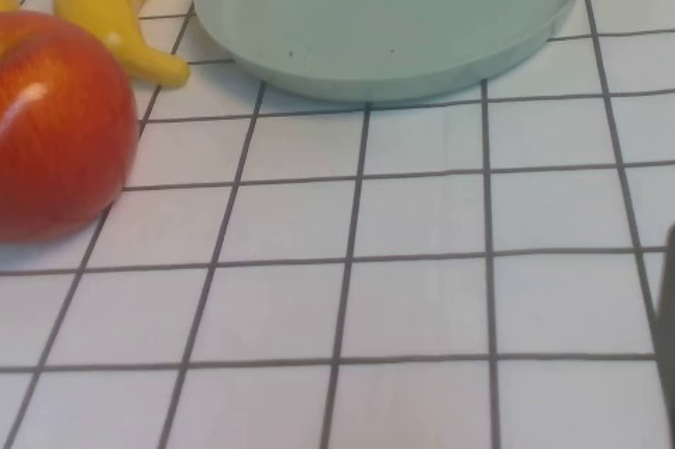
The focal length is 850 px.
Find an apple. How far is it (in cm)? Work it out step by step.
Position in the image: (45, 100)
Opposite edges: (47, 16), (47, 238)
Apparent size = 238 - 16 = 222 px
Real size ~ 8.0 cm
Distance = focal length * real size / apparent size = 850 * 8.0 / 222 = 30.6 cm
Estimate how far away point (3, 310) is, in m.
0.296
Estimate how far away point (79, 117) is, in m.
0.293
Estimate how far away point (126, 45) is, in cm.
37.0
